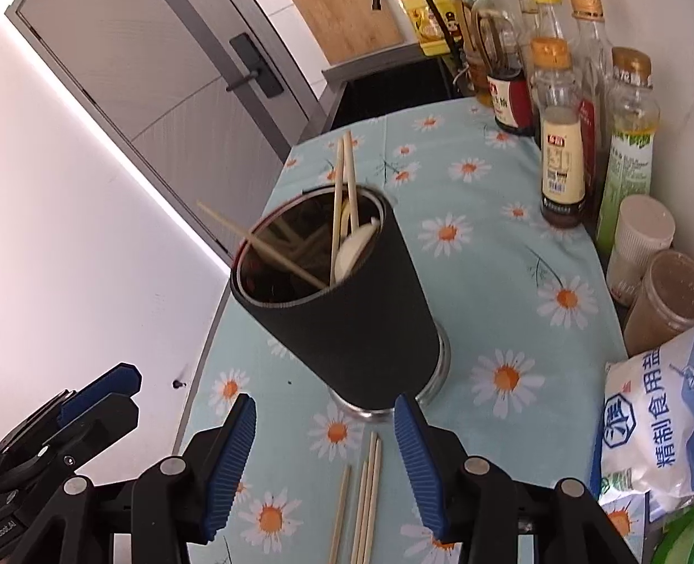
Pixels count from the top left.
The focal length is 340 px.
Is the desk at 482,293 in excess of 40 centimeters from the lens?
no
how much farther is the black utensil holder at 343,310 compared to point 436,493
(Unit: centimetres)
roughly 10.6 centimeters
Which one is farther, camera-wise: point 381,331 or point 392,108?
point 392,108
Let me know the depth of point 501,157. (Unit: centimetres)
roughly 43.2 centimeters
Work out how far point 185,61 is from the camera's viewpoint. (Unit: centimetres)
roughly 97.8 centimeters
